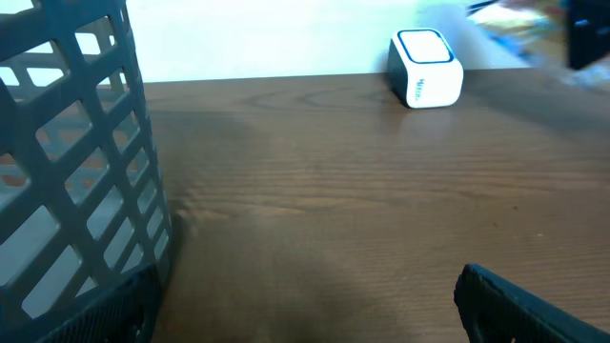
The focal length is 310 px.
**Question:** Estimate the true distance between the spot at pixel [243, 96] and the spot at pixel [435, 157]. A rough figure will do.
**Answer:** 306 millimeters

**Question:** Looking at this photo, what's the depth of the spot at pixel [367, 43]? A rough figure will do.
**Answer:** 542 millimeters

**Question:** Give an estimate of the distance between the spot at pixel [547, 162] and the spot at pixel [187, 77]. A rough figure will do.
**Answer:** 557 millimeters

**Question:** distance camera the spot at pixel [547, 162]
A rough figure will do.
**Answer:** 370 millimeters

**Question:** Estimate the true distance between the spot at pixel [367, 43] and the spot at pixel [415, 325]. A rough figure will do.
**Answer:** 466 millimeters

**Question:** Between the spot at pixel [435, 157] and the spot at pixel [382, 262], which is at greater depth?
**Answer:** The spot at pixel [435, 157]

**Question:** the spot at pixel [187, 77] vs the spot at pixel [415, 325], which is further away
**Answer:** The spot at pixel [187, 77]

